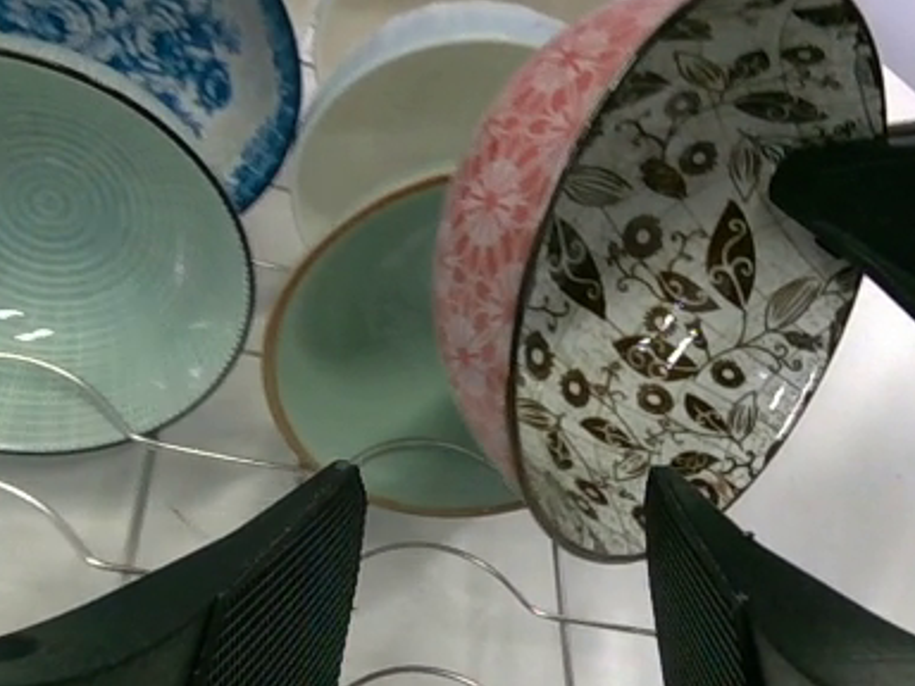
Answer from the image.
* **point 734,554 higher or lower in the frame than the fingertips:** lower
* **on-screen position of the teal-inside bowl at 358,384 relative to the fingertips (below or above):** above
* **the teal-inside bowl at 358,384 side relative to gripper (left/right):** left
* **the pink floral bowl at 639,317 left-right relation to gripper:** right
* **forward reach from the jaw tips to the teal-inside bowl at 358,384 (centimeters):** 9
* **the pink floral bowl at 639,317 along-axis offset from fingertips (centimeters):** 7
